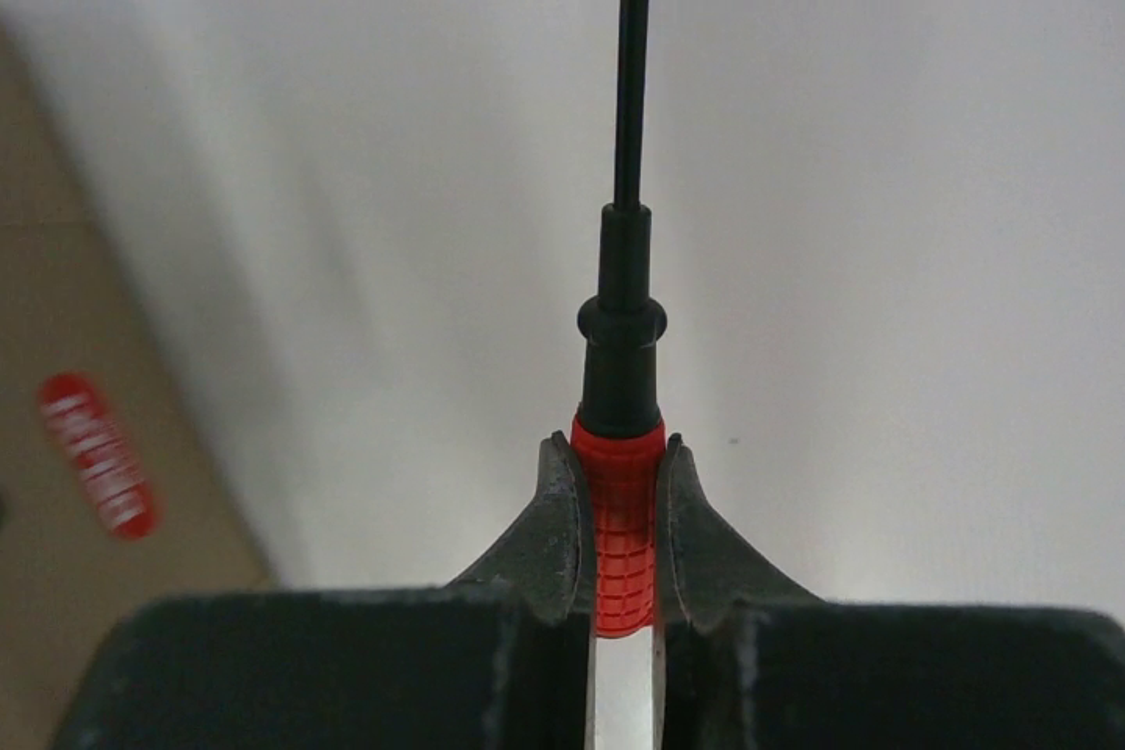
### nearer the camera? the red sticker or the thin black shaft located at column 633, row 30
It looks like the thin black shaft is nearer.

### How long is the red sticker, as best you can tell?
0.079 m.

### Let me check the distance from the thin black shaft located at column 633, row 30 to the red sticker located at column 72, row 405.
~0.307 m

